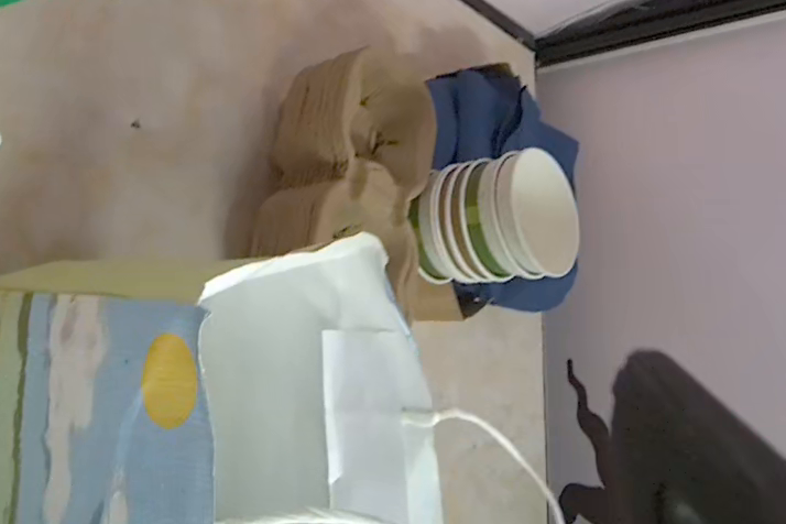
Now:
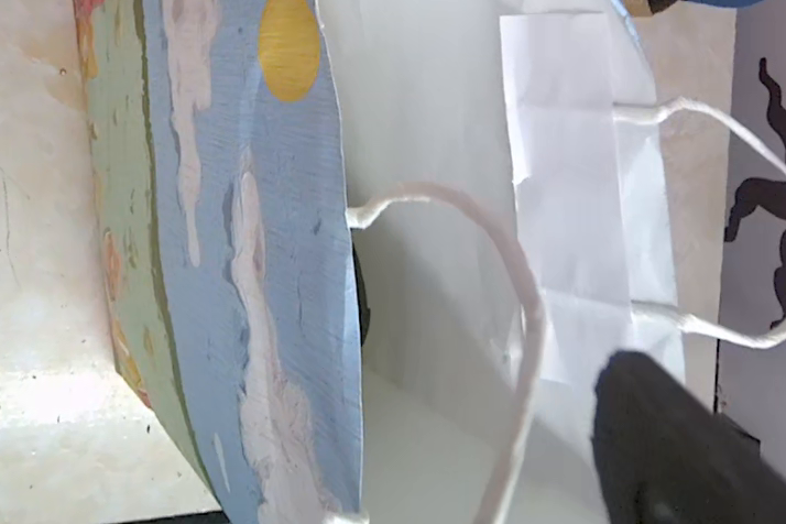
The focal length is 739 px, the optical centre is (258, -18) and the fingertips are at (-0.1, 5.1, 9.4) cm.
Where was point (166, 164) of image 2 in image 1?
[32, 481]
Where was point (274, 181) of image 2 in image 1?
[145, 499]
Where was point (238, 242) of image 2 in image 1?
out of view
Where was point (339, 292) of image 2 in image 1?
out of view
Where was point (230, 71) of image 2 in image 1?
[113, 396]
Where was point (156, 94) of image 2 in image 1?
[31, 410]
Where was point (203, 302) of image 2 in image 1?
out of view
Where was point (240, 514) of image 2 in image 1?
out of view
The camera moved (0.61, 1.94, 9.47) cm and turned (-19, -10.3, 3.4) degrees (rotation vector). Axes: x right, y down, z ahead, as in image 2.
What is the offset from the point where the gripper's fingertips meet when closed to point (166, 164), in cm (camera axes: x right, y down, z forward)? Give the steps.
Same point in image 1: (32, 481)
Lens distortion: small, but non-square pixels can throw off triangulation
Depth by eye ≈ 29.0 cm
Right of the camera ≈ -3.6 cm
Down from the camera ≈ 6.7 cm
Offset = (right, down, depth) − fingertips = (-3.6, 6.7, 29.0) − (-0.1, 5.1, 9.4) = (-3.5, 1.6, 19.6) cm
Is that point where the fingertips would close? no
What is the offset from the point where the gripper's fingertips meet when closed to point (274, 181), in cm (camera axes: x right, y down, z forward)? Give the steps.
Same point in image 1: (145, 499)
Lens distortion: small, but non-square pixels can throw off triangulation
Depth by eye ≈ 21.1 cm
Right of the camera ≈ 0.5 cm
Down from the camera ≈ 5.3 cm
Offset = (right, down, depth) − fingertips = (0.5, 5.3, 21.1) − (-0.1, 5.1, 9.4) = (0.6, 0.2, 11.7) cm
Is that point where the fingertips would close? no
